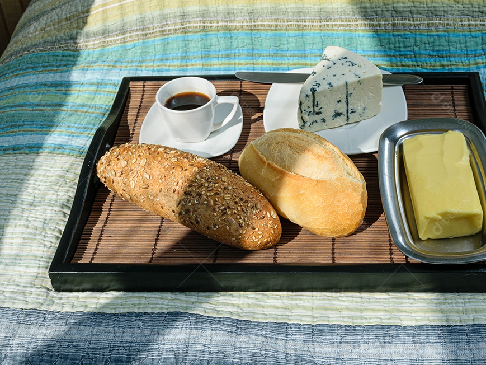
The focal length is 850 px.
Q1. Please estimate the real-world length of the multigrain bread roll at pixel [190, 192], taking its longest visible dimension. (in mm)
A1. approximately 180 mm

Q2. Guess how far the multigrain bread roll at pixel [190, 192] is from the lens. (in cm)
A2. approximately 78.7 cm

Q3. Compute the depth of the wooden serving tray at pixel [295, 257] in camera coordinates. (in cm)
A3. approximately 78.5 cm

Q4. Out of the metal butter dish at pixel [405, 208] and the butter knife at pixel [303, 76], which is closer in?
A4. the metal butter dish

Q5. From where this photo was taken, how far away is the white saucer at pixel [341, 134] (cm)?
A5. approximately 89.5 cm

